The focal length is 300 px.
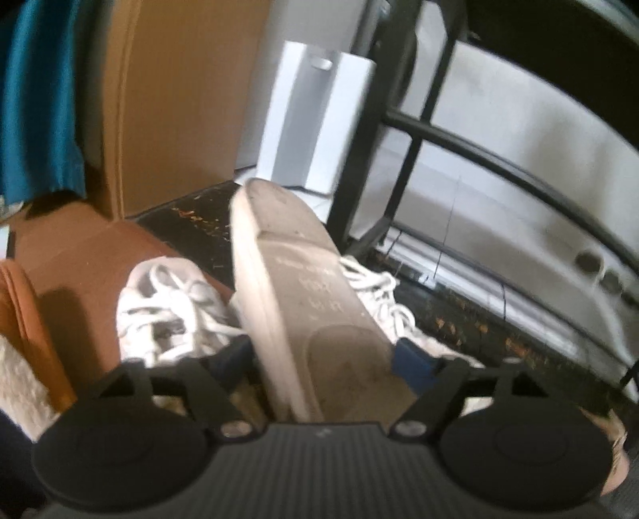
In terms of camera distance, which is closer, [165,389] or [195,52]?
[165,389]

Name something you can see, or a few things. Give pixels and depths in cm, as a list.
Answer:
- upturned beige sole (304,304): 12.5 cm
- rack (455,141): 20.0 cm

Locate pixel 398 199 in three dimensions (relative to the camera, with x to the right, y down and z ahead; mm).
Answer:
(143, -135, 530)

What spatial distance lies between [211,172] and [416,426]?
2.039 feet

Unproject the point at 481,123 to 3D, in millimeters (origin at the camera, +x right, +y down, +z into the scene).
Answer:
(819, -764, 1223)

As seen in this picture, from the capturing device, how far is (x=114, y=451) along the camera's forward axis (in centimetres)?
4.2

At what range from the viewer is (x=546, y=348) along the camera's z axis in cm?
44.6

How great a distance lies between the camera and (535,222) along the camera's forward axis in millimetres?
1284

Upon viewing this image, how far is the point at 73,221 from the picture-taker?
38.4 centimetres

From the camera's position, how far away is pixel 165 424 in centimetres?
5.5

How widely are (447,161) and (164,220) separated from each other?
1425 mm

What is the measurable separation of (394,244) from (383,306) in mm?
412

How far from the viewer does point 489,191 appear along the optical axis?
135.4 centimetres

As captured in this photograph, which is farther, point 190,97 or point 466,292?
point 466,292

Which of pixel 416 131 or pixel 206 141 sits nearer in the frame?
pixel 416 131

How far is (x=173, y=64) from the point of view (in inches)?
13.52

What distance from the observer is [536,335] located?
47.6cm

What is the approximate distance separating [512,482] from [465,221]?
998 mm
